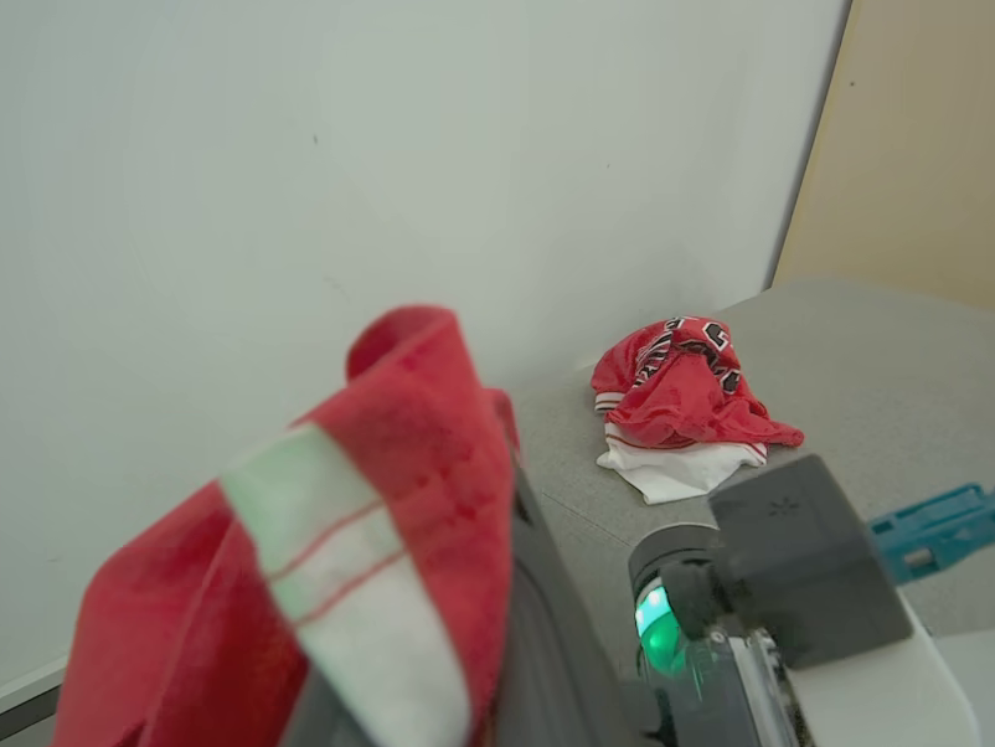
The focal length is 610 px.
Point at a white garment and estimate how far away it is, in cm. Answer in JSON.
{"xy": [670, 477], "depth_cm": 54.0}
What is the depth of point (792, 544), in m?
0.13
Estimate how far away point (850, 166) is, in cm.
131.5
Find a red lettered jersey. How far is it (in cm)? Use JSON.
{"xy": [682, 389], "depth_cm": 52.7}
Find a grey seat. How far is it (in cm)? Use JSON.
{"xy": [911, 370], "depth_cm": 70.9}
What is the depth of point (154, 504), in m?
0.67
